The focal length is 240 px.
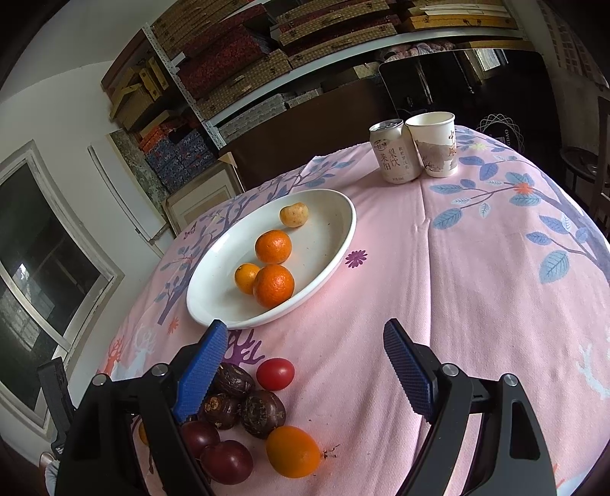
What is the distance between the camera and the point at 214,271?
1.178 feet

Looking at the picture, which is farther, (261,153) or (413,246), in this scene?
(261,153)

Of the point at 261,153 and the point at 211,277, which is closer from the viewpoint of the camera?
the point at 211,277

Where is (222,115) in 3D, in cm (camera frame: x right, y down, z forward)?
(-44.8, -76.7, 101.7)

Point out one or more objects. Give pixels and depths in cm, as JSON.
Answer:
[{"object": "drink can", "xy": [392, 152], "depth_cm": 29.0}, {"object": "paper cup", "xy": [435, 143], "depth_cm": 24.7}]

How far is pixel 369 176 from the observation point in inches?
15.02

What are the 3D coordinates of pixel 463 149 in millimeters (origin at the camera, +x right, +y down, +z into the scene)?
(259, -183, 294)

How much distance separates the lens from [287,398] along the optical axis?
0.172 meters

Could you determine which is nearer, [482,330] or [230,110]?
[482,330]

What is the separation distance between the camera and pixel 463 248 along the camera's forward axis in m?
0.187

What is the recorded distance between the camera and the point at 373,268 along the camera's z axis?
0.768 feet

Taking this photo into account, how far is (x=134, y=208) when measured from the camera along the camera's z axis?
1.211 metres

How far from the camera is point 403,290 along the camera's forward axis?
0.642 ft

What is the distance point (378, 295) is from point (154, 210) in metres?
1.654

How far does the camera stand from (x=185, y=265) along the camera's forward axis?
48.4 centimetres

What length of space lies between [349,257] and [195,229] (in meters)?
0.540

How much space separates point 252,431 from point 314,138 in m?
1.144

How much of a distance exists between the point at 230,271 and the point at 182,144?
1.327m
